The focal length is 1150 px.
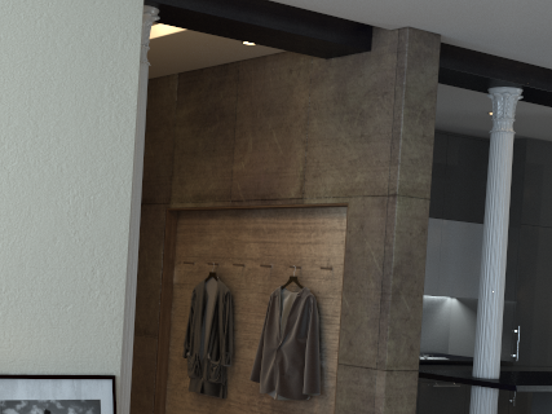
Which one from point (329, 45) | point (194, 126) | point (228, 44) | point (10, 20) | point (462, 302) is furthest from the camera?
point (462, 302)

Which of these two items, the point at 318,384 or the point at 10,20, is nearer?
the point at 10,20

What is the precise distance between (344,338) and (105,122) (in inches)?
87.8

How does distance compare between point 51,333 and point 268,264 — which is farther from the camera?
point 268,264

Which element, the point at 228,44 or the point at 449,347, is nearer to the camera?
the point at 228,44

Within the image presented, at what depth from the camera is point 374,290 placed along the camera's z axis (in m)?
6.75

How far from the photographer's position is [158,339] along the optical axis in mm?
8476

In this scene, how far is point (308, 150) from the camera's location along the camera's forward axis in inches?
289

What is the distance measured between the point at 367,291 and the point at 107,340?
1.90 m

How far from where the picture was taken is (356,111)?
702 cm

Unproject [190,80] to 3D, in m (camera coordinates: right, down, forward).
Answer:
(-0.63, -0.92, 8.44)

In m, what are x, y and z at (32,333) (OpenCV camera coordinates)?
(-1.12, 0.58, 5.21)

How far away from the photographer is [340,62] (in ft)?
23.5

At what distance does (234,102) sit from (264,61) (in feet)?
1.28

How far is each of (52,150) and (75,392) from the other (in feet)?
3.74

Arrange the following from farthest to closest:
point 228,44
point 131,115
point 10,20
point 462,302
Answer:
point 462,302 > point 228,44 > point 131,115 > point 10,20

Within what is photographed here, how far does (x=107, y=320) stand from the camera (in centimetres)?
546

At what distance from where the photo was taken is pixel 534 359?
11.0m

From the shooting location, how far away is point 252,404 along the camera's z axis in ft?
25.2

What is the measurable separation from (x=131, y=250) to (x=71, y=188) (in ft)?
2.55

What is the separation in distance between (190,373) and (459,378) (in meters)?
1.87

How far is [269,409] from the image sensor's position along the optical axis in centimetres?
755

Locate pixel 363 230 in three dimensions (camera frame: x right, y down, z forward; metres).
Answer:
(0.52, 0.15, 6.87)
